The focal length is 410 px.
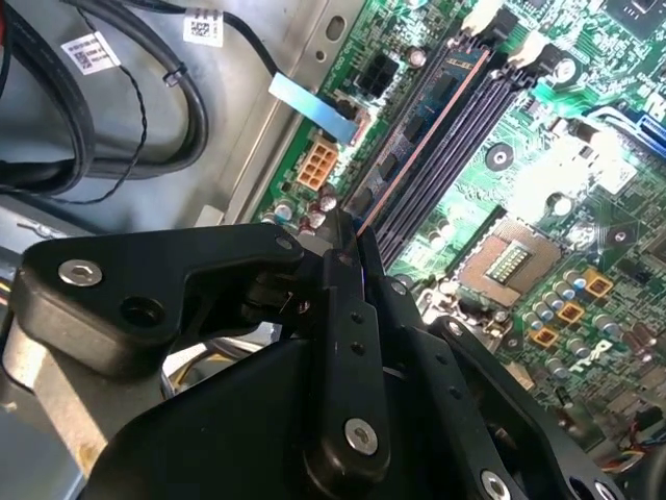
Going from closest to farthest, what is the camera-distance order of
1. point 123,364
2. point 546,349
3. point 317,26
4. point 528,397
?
point 123,364 < point 528,397 < point 317,26 < point 546,349

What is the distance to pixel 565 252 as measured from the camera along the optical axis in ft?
0.637

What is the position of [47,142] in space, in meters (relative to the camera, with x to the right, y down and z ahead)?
(-0.128, -0.048, 0.184)

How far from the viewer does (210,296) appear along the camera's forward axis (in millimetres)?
94

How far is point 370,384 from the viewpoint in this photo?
7.4 centimetres

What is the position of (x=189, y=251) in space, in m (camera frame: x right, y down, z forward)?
(-0.031, 0.000, 0.089)

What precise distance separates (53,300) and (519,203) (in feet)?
0.589

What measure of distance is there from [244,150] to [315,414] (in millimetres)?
145

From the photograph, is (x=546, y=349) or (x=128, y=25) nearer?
(x=128, y=25)

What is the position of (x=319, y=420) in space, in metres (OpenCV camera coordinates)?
(-0.002, 0.026, 0.063)

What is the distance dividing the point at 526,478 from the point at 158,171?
17.4 cm

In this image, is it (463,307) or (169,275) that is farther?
(463,307)

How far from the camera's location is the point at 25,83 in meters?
0.171

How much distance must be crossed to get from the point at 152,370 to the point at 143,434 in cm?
1.5

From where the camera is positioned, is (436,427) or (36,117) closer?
(436,427)

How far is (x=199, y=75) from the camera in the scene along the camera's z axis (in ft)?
0.564

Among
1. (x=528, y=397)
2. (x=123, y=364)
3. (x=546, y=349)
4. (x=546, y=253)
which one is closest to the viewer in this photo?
(x=123, y=364)

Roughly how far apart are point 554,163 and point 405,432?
0.487 ft

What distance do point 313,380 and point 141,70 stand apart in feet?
0.516

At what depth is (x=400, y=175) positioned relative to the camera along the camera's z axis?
0.171 meters

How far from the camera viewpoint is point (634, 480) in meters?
0.195

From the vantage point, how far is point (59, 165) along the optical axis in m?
0.167

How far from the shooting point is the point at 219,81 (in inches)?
6.83
